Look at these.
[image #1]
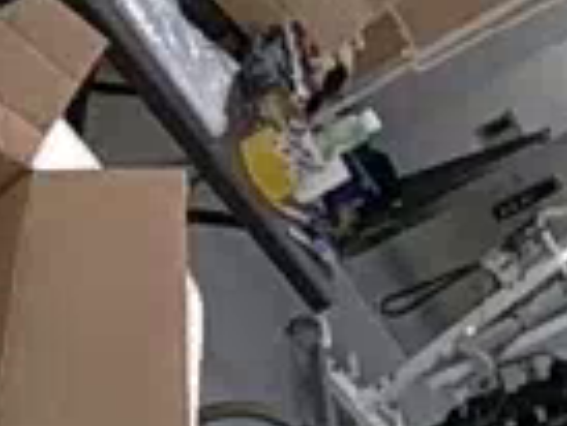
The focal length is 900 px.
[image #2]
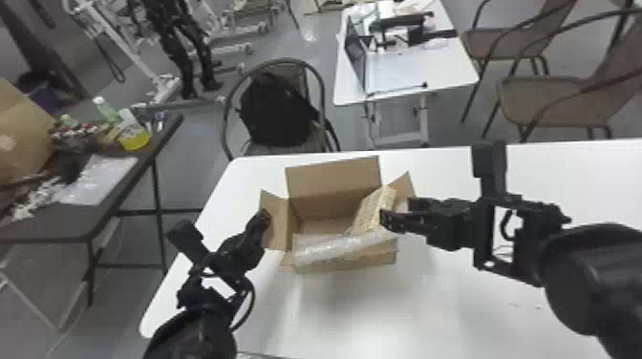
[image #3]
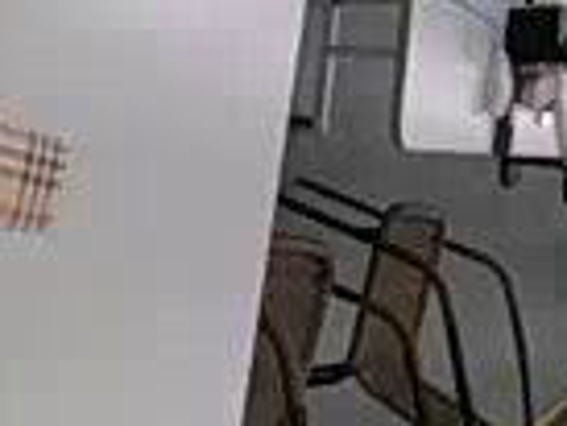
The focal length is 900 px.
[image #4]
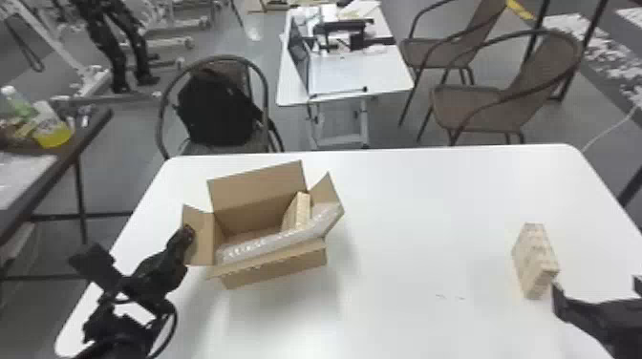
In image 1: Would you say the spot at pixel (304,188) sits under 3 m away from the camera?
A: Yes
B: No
A
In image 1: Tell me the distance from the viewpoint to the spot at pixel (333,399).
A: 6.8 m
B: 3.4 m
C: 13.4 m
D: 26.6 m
B
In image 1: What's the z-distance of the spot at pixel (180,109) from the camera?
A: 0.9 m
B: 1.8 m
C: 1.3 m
C
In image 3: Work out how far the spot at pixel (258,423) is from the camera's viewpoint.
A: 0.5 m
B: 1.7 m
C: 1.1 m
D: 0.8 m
B
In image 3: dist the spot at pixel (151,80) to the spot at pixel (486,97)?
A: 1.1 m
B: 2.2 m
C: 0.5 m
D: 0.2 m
A
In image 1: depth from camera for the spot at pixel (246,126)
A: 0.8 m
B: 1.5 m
B
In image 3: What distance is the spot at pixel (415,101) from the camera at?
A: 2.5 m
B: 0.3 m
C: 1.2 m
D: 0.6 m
C
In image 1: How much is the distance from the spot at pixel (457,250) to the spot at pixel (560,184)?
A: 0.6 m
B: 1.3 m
A
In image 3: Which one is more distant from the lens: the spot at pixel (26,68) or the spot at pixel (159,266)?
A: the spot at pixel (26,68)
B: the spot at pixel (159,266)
B
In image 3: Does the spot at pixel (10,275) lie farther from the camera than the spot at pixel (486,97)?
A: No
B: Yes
A
